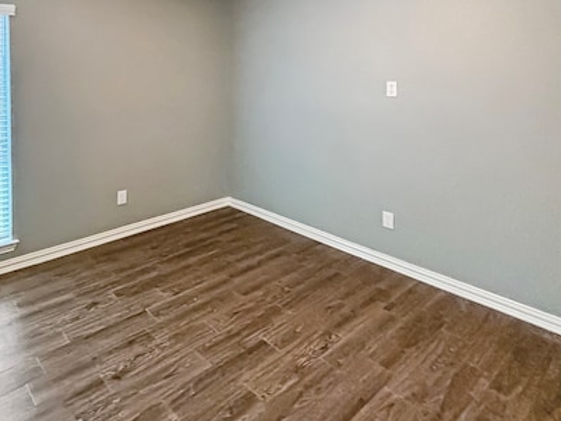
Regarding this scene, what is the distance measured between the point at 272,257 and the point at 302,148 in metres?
1.07

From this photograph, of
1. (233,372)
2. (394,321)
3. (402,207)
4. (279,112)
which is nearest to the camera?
(233,372)

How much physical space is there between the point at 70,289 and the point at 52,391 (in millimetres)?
1116

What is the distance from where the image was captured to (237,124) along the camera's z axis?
4.83m

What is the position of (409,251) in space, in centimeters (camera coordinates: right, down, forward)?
(93, 30, 364)

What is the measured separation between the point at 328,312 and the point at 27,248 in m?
2.33

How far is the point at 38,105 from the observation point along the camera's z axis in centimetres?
331

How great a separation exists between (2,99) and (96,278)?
148cm

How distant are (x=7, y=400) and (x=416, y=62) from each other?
10.5ft

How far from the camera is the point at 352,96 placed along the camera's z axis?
3.80 m

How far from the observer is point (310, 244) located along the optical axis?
4.13m

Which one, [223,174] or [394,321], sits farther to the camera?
[223,174]

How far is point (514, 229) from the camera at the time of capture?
309cm

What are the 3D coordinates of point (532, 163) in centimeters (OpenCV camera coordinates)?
(145, -28, 296)

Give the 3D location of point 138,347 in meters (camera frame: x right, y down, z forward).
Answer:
(-0.78, 0.75, 2.51)

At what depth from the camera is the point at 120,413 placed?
203cm

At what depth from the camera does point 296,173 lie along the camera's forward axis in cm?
436

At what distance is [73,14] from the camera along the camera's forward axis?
3412mm

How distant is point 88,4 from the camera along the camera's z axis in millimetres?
3493

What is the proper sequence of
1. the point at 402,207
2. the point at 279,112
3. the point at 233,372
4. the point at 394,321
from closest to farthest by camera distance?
the point at 233,372, the point at 394,321, the point at 402,207, the point at 279,112

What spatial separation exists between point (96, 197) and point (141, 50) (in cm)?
136

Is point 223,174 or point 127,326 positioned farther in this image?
point 223,174

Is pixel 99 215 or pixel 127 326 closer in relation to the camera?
pixel 127 326
